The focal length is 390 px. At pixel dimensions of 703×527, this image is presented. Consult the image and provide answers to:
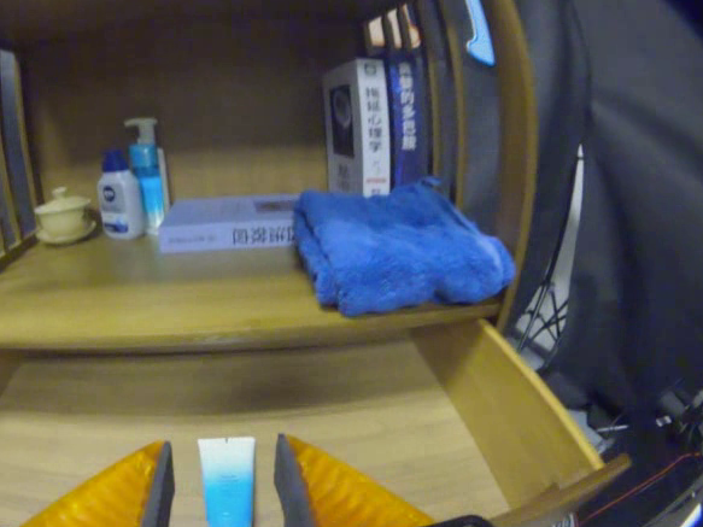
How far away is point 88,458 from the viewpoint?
237 mm

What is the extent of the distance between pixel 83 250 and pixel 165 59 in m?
0.342

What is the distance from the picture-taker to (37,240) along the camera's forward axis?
440mm

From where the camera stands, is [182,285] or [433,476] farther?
[182,285]

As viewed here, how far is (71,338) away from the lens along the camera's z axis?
9.16 inches

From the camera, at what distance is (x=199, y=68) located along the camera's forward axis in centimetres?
48.1

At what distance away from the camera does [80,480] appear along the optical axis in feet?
0.700

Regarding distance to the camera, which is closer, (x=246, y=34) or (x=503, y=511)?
(x=503, y=511)

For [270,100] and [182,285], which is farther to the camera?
[270,100]

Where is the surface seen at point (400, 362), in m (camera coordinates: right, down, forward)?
(0.060, 0.122, 0.428)

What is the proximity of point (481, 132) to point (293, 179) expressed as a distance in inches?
18.18

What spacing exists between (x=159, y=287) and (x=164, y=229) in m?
0.115

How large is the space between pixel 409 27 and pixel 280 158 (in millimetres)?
305

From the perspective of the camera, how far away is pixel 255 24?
0.477 m

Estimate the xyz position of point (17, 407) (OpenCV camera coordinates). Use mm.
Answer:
(-323, 166, 264)

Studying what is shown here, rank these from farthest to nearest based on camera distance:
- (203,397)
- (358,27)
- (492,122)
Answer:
1. (492,122)
2. (358,27)
3. (203,397)

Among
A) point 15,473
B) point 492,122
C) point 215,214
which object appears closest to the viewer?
point 15,473

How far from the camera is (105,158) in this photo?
422 mm

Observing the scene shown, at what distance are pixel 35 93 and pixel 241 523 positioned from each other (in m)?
0.669

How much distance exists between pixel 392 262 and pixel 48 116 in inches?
21.43

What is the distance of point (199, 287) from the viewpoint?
0.331 metres

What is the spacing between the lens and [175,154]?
0.524 metres

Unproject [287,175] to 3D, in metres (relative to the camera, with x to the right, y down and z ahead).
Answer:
(-0.092, -0.156, 0.593)
